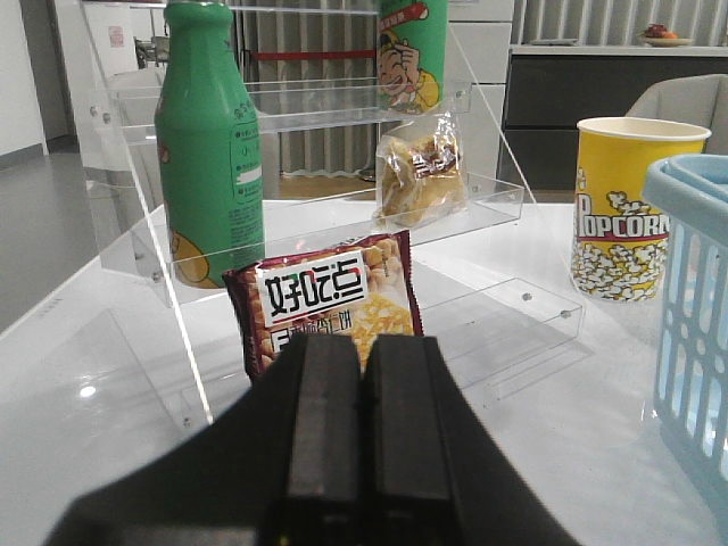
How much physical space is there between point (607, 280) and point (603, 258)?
2.5 centimetres

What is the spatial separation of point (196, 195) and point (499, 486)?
31.9 cm

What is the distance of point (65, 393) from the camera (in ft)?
1.438

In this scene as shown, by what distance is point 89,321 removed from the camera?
0.547 meters

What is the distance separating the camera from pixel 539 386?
0.453 metres

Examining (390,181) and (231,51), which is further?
(390,181)

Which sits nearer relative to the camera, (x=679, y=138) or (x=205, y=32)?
(x=205, y=32)

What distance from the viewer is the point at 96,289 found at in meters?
0.612

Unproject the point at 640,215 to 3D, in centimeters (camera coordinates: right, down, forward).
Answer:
(26.9, -3.1, 54.7)

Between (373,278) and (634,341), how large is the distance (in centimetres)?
28.0

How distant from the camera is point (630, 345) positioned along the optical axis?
514 mm

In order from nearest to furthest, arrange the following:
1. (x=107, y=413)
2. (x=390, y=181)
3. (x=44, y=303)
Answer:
1. (x=107, y=413)
2. (x=390, y=181)
3. (x=44, y=303)

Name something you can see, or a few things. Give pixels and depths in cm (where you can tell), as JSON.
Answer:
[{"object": "clear shelf", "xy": [341, 233]}, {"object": "bread", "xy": [420, 173], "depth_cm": 47.6}, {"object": "cracker packet", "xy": [324, 302], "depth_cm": 37.0}]

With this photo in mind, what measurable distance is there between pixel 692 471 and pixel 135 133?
42.4 centimetres

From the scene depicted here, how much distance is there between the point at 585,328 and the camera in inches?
21.40

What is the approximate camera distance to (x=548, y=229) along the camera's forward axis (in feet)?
2.665

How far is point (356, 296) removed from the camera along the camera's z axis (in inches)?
15.13

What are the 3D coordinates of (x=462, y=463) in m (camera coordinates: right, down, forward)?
(0.013, 0.030, 0.077)
